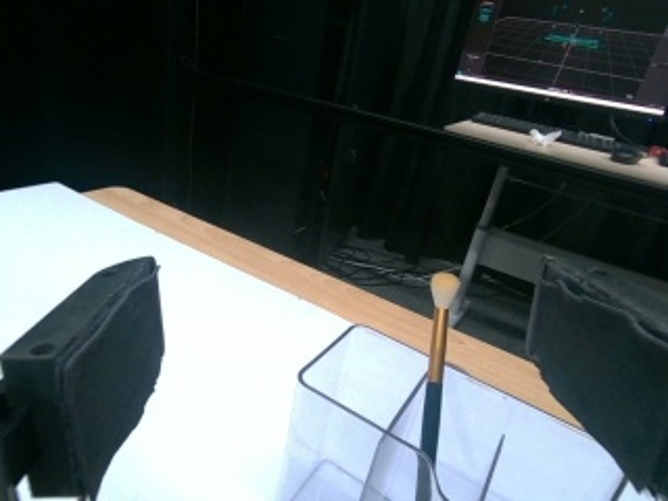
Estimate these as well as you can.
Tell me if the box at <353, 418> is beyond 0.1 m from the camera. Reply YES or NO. YES
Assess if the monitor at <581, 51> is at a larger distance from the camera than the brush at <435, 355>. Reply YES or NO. YES
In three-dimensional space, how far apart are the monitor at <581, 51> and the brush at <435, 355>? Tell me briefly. approx 1.5 m
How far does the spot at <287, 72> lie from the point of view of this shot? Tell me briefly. Close to 1.5 m.
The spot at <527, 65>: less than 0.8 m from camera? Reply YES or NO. NO
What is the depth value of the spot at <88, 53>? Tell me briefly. About 1.2 m from the camera.
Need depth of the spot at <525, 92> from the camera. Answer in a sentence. It's 1.5 m away.
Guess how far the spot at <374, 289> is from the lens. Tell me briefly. Roughly 1.9 m.
